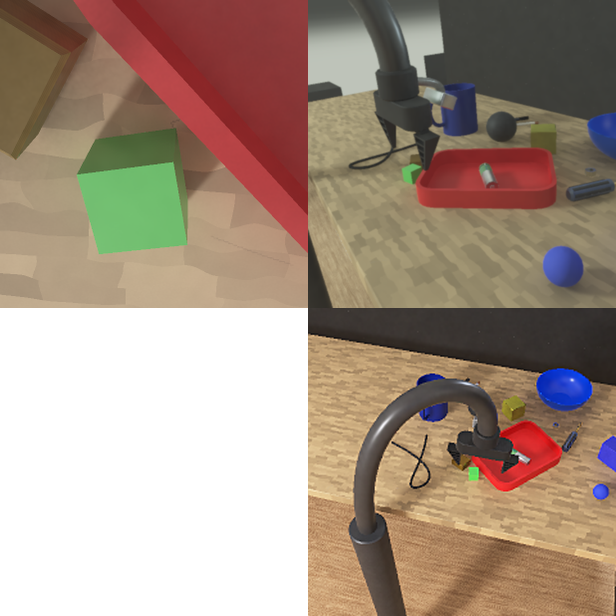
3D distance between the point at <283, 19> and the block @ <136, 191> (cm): 5.7
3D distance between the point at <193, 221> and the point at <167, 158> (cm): 3.9
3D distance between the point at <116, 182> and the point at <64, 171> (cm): 3.3
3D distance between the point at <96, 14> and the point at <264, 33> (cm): 4.7
